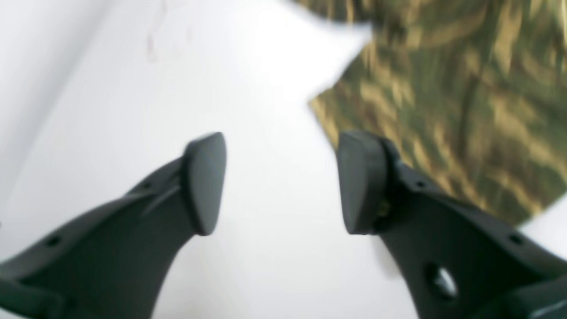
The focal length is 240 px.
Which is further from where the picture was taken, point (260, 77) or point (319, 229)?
point (260, 77)

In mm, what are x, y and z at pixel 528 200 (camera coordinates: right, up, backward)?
(169, -27, -167)

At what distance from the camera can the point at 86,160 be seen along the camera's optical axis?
0.318 meters

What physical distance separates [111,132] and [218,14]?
26.7 centimetres

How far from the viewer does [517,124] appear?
0.611ft

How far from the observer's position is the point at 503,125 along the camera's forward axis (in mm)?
188

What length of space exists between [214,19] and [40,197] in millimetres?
369

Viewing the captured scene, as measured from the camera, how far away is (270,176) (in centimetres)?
22.9

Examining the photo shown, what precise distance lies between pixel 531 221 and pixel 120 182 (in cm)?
37.9

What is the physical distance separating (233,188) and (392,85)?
185 millimetres

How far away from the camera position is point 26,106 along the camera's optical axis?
0.446 meters

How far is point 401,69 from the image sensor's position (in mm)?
239

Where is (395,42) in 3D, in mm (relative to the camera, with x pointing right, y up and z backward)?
(115, 128, -256)

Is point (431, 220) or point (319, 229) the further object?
point (319, 229)

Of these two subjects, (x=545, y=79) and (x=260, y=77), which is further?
(x=260, y=77)

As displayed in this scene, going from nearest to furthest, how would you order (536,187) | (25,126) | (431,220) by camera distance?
(431,220) < (536,187) < (25,126)

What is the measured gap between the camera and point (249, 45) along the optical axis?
13.68 inches

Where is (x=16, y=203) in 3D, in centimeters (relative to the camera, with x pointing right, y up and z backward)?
(-36.8, -5.5, -31.7)

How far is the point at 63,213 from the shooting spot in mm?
279

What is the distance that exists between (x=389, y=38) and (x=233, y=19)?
0.878ft

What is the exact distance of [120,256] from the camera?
0.061m

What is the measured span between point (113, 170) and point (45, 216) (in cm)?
9.6

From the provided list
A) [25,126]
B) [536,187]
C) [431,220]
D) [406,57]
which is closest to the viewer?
[431,220]
